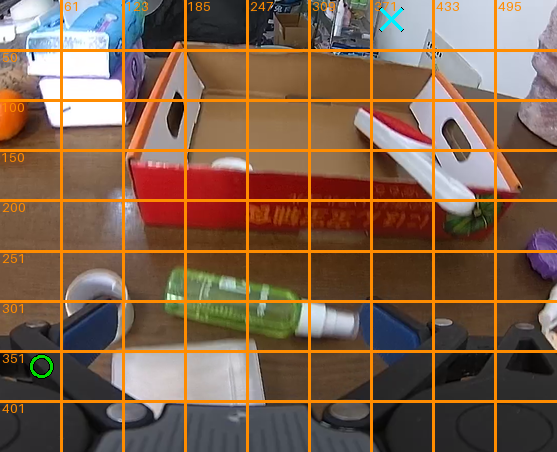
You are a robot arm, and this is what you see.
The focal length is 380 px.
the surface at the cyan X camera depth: 1643mm.
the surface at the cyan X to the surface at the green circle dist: 1996mm.
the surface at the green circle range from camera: 67mm.
